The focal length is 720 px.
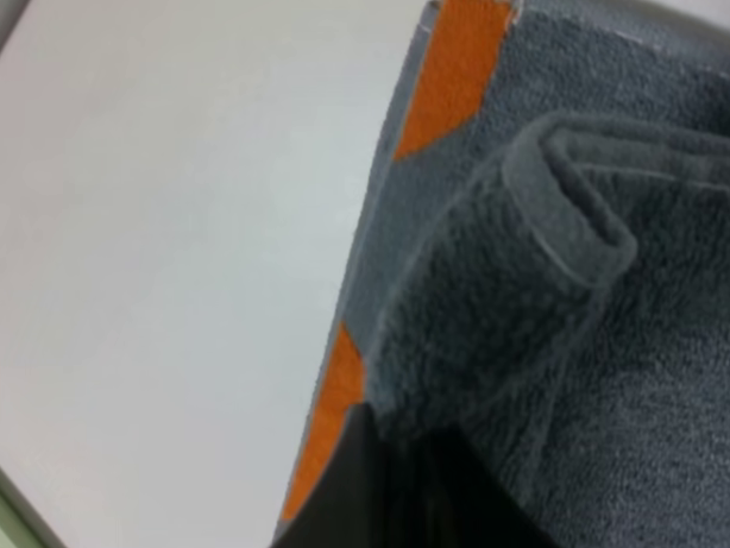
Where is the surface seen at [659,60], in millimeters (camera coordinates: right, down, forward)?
(71, -51, 175)

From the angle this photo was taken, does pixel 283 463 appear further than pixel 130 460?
Yes

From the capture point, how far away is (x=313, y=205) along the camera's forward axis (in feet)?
0.732

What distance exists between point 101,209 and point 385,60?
12.3 cm

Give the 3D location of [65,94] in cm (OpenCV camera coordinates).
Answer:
(-10.1, -6.1, 24.8)

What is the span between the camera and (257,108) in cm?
21.9

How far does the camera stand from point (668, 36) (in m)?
0.173

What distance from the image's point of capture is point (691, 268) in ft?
0.600

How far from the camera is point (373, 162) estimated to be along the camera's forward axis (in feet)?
0.691

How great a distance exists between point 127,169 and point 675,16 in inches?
6.84

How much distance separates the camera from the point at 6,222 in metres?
0.282

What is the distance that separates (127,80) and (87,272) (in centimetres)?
7.8

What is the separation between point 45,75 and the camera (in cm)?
24.8

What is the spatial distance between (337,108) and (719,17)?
0.099 meters

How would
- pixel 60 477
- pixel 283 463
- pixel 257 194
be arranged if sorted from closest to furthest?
pixel 257 194
pixel 283 463
pixel 60 477

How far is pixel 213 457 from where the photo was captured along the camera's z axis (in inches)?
11.11

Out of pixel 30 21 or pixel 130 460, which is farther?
pixel 30 21

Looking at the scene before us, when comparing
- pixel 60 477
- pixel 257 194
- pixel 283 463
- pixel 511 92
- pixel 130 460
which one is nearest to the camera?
pixel 130 460

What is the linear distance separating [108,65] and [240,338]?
100 millimetres

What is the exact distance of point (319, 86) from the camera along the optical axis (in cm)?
20.8

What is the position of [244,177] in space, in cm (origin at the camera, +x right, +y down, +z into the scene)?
(-3.8, -3.1, 23.0)

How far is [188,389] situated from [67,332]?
0.057 m

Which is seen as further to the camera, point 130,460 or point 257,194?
point 257,194
